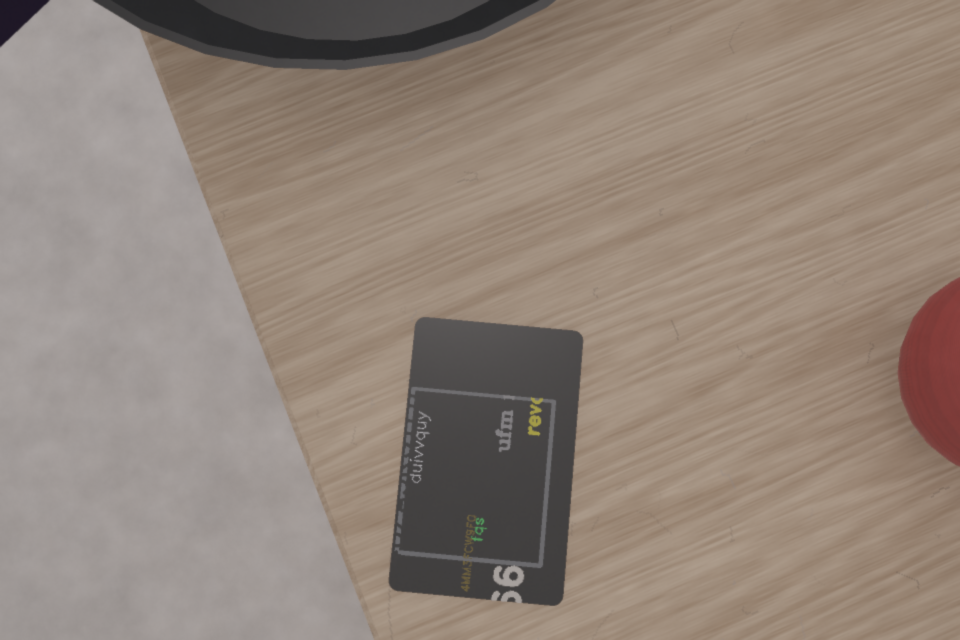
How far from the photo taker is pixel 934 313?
0.339m

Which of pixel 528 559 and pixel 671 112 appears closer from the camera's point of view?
pixel 528 559

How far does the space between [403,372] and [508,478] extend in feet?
0.155

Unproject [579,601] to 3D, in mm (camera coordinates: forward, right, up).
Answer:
(363, 31, -86)

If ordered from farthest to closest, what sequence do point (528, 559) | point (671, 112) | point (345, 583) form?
point (345, 583) → point (671, 112) → point (528, 559)

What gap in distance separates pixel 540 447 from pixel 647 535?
0.043 metres

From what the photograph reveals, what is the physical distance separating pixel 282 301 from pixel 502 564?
0.356ft

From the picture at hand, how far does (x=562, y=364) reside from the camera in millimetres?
375

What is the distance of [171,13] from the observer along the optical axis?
1.207 ft

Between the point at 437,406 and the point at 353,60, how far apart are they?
109mm

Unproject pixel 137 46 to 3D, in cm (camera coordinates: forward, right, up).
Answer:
(132.2, -38.3, 30.6)

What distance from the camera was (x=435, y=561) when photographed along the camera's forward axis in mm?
365

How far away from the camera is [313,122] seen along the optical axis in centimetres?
39.1

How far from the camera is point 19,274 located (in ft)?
4.188

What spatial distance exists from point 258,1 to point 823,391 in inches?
8.82

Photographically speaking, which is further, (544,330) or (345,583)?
(345,583)

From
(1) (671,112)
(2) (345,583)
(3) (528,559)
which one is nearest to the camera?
(3) (528,559)

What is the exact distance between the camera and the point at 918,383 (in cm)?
33.9

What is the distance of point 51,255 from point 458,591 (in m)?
1.036

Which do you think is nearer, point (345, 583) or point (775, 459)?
point (775, 459)

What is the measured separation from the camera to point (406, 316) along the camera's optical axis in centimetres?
37.9

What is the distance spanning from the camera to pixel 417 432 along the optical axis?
37.2 cm

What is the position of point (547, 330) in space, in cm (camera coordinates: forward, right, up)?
(37.7, 2.2, -0.3)
